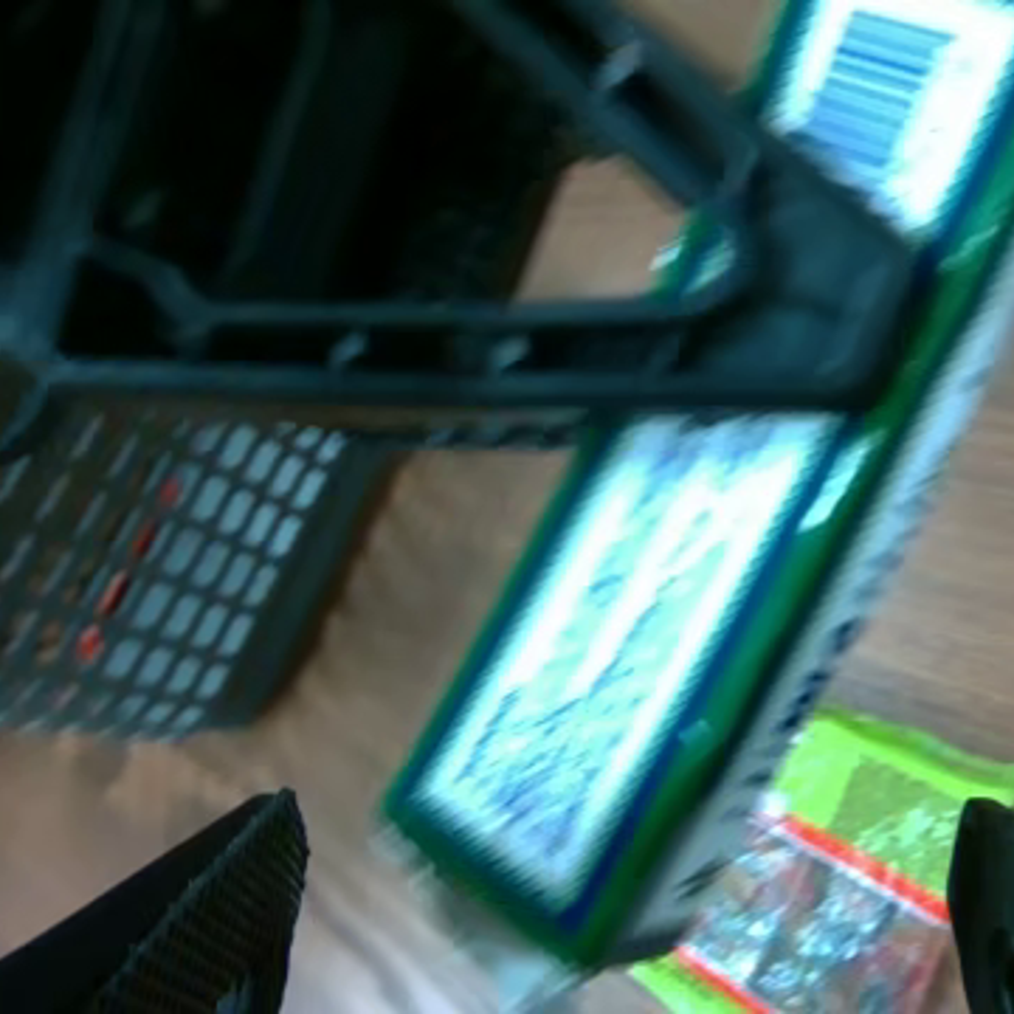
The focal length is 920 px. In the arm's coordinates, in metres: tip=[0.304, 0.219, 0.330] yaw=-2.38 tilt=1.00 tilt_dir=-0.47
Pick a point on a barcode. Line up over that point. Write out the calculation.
Barcode: at (888, 54)
Where the gripper would land: (622, 840)
Error right in the image ≈ 0.043 m
Error up in the image ≈ 0.055 m
Image right, in the arm's axes = (cos(yaw), sin(yaw)) = (cos(-2.38), sin(-2.38)) = (-0.724, -0.690)
Image up, in the arm's axes = (-sin(yaw), cos(yaw)) = (0.690, -0.724)
Move = error right × image right + error up × image up = 0.043 × (-0.724, -0.690) + 0.055 × (0.690, -0.724) = (0.007, -0.069) m
Goal = tip + move = (0.304, 0.219) + (0.007, -0.069) = (0.311, 0.150) m
Distance to move = √(0.007² + (-0.069)²) = 0.069 m
Already lined up (within 0.02 m)? 0.069 ≥ 0.02, so no
